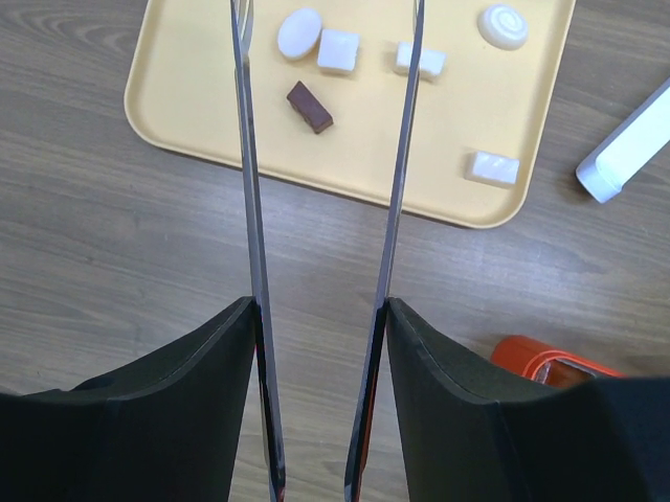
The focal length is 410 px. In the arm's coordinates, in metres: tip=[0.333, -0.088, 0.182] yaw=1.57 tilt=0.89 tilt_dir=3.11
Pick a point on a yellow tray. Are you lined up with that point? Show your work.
Yellow tray: pixel (200, 94)
Where the gripper would land if lowered vertically: (321, 284)
Offset right in the image ≈ -0.092 m
Offset up in the image ≈ 0.145 m
Image right, in the arm's axes = (cos(yaw), sin(yaw)) = (cos(1.57), sin(1.57)) = (0.001, 1.000)
Image up, in the arm's axes = (-sin(yaw), cos(yaw)) = (-1.000, 0.001)
Move = offset right · image right + offset up · image up = -0.092 · (0.001, 1.000) + 0.145 · (-1.000, 0.001) = (-0.145, -0.092) m
New position = tip + move = (0.333, -0.088) + (-0.145, -0.092) = (0.188, -0.180) m
Length of the move = √((-0.145)² + (-0.092)²) = 0.172 m
Lined up (within 0.02 m)? 0.172 ≥ 0.02, so no
